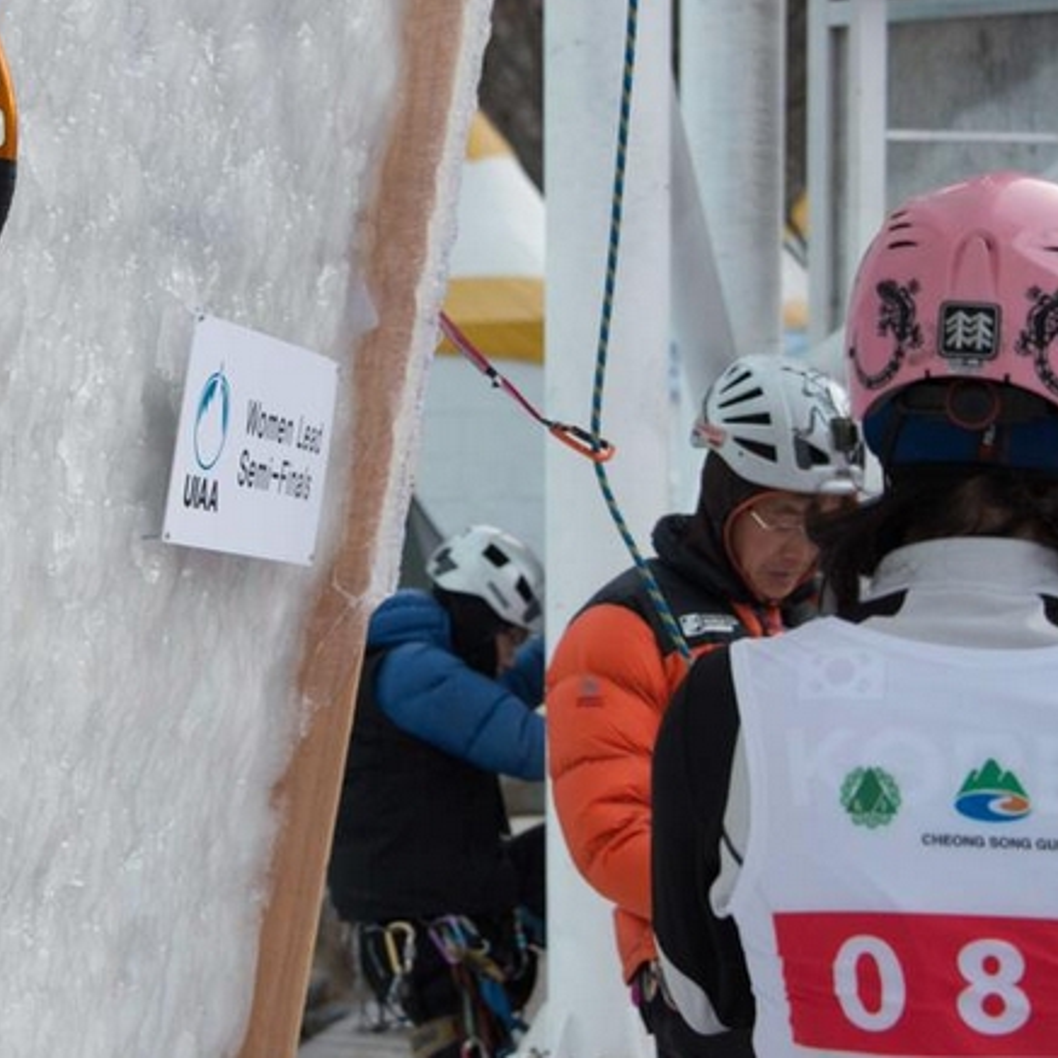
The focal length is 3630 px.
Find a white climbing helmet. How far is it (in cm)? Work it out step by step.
Pixel: (783, 427)
Edges: (708, 391), (865, 470)
Span in the image = √((865 − 708)² + (470 − 391)²) = 176 px
True span ≈ 23.2 cm
Distance = focal length × true span / span in the image = 3630 × 23.2 / 176 = 478.5 cm
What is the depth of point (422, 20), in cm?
304.8
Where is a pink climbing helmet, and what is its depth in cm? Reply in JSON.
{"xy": [1001, 328], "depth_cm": 299.1}
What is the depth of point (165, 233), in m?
2.72
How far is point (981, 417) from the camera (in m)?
2.97
